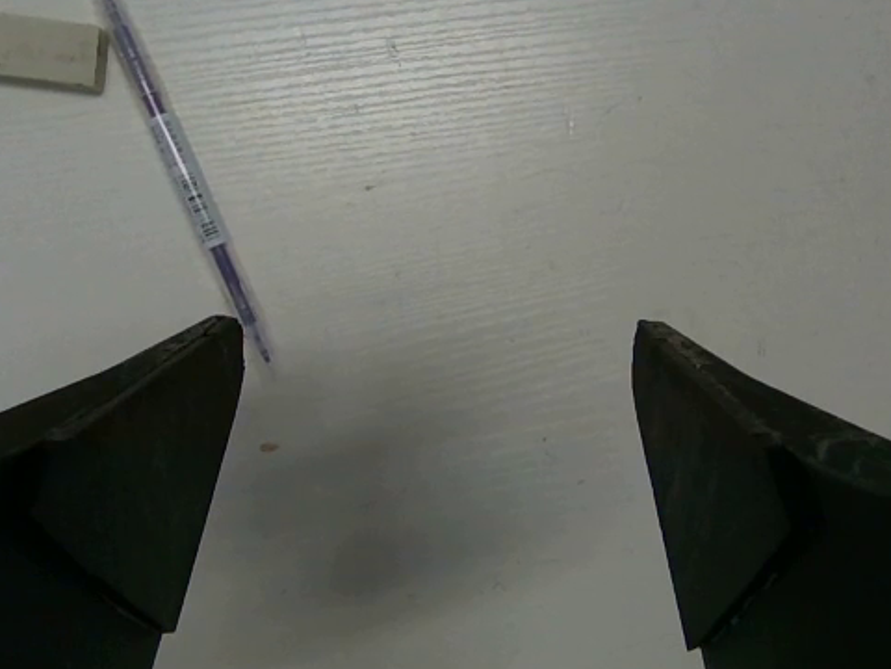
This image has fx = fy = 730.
How far am I from the pale flat block at (13, 47), measured at the fingertips, in cm? Answer in a sentence.
The separation between the fingertips and the pale flat block at (13, 47) measures 18.4 centimeters.

